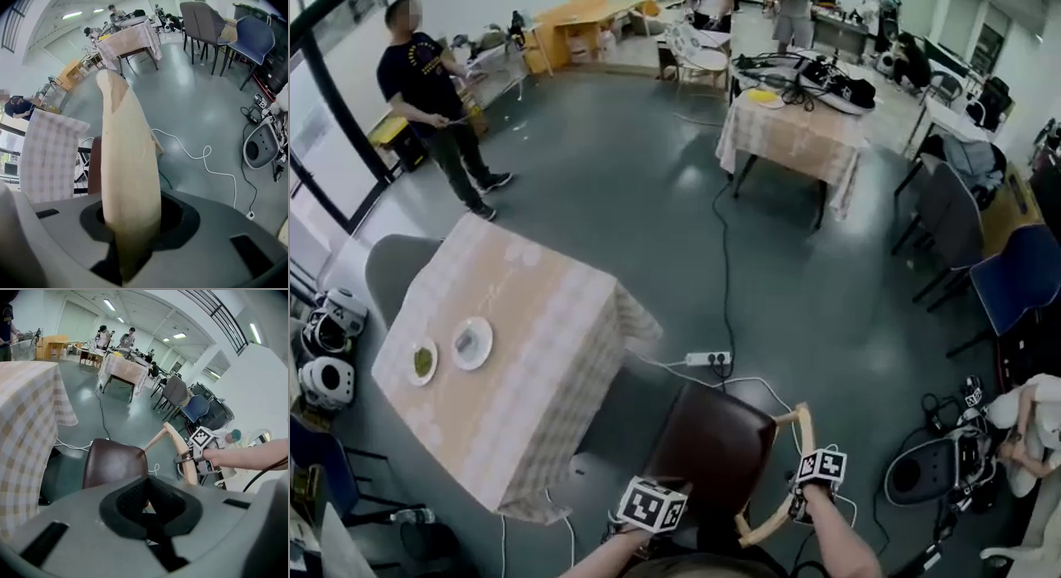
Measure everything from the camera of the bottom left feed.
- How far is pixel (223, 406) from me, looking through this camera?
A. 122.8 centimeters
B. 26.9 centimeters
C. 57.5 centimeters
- A. 122.8 centimeters
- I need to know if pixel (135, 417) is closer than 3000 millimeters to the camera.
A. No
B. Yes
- B. Yes
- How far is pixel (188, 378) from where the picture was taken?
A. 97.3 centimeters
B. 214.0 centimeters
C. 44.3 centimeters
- B. 214.0 centimeters
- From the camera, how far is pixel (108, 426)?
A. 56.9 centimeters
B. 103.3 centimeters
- B. 103.3 centimeters
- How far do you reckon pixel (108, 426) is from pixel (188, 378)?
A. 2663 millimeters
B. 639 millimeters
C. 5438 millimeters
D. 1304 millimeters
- A. 2663 millimeters
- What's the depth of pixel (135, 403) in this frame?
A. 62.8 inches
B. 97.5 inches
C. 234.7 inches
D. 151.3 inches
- A. 62.8 inches
